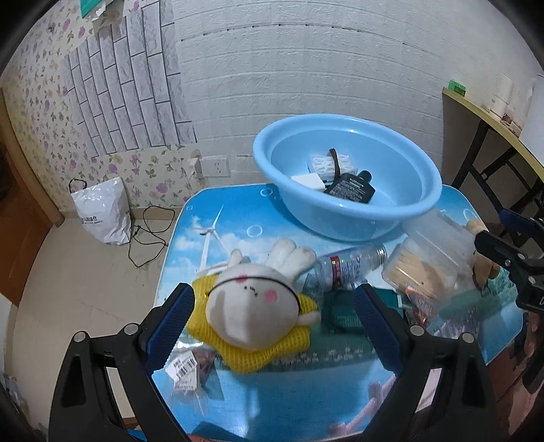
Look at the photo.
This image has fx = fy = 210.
### Range to the blue basin seen at 343,143, in inches?
I'd estimate 13.0in.

### What's the as-the-crow-flies distance from the snack packet seen at 190,367 to the white bag seen at 102,211, in inches?
Somewhere around 41.0in.

### From the camera's point of view, which is nearer: the surface at 160,384 or the surface at 197,217?
The surface at 160,384 sits closer.

### From the black tube seen at 354,189, how far is the empty plastic bottle seen at 347,264, in inches?
Around 5.3in, point to point.

